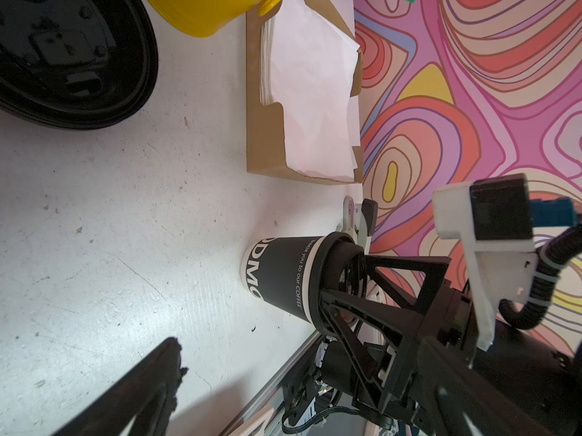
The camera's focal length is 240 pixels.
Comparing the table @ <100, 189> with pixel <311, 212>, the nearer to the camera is the table @ <100, 189>.
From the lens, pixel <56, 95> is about 0.134 m away.
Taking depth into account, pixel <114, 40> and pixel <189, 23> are 0.079 m apart.
